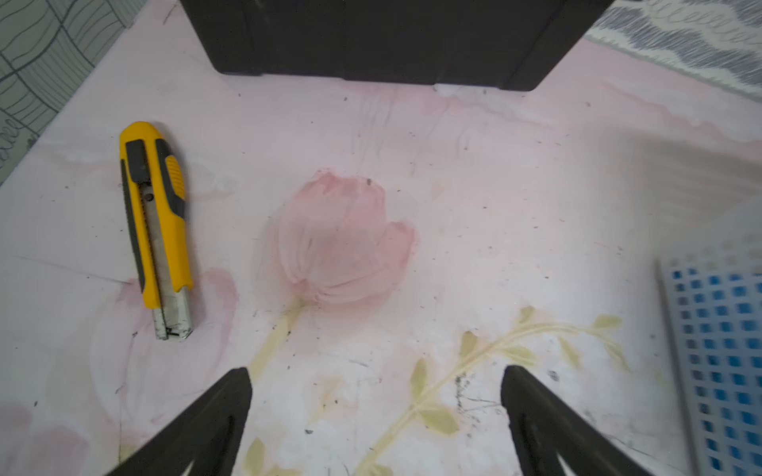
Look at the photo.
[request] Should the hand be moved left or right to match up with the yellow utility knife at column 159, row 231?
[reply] Left
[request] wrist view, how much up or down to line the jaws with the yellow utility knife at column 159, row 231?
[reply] 4 mm up
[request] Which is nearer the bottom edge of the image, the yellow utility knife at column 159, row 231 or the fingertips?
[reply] The fingertips
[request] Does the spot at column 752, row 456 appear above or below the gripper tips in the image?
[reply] Below
